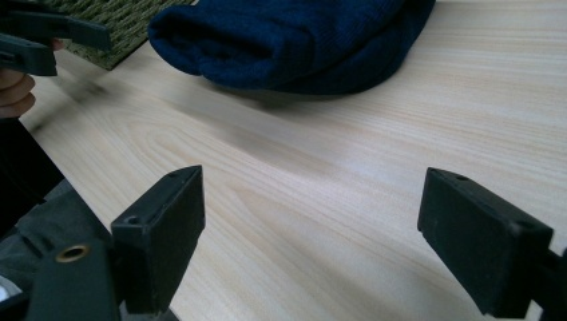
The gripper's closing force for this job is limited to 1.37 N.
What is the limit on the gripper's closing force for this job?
1.37 N
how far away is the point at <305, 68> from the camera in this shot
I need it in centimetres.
15.7
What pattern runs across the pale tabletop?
Wood grain streaks
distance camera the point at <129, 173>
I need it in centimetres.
22.6
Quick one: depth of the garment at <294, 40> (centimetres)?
14.7
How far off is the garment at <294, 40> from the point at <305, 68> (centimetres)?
1.6
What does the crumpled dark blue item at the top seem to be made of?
Soft fabric
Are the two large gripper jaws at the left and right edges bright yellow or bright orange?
Black
